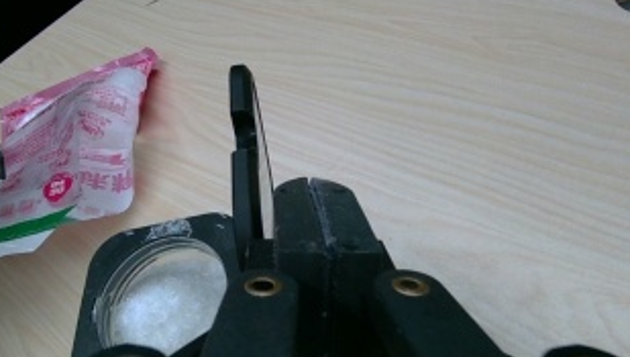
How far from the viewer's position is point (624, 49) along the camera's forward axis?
1.076ft

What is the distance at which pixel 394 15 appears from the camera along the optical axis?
15.61 inches

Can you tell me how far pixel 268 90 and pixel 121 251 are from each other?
0.21 m

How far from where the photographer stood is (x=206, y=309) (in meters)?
0.19

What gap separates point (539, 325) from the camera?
22.7cm

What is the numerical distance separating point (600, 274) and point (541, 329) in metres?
0.04

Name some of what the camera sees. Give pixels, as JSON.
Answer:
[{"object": "black lid", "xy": [247, 160]}]

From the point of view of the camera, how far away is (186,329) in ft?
0.61

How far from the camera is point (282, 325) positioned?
62 millimetres

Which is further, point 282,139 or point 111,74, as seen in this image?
point 111,74

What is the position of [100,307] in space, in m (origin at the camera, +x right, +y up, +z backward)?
(-0.090, -0.054, -0.177)

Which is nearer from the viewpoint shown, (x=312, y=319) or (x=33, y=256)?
(x=312, y=319)

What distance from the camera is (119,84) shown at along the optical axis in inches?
13.52

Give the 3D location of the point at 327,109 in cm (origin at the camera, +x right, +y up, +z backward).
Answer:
(0.8, 5.2, -34.0)

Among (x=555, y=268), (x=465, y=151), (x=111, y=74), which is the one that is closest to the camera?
(x=555, y=268)

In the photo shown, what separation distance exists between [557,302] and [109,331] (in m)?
0.21

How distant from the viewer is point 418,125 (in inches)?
12.44

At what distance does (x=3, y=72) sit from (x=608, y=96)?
0.56 meters
